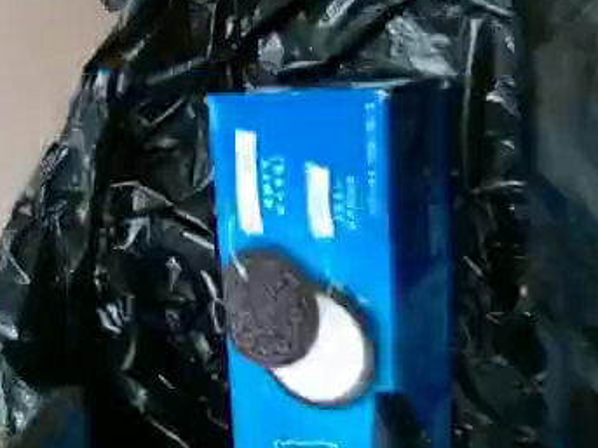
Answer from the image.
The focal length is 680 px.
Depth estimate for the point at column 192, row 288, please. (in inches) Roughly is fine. about 11 in
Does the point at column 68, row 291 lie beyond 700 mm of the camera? no
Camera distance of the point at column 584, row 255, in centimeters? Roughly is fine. about 12 cm
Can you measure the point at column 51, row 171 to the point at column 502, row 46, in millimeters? about 186 mm
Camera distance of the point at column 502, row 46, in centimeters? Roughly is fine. about 21 cm
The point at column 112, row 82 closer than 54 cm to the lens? yes
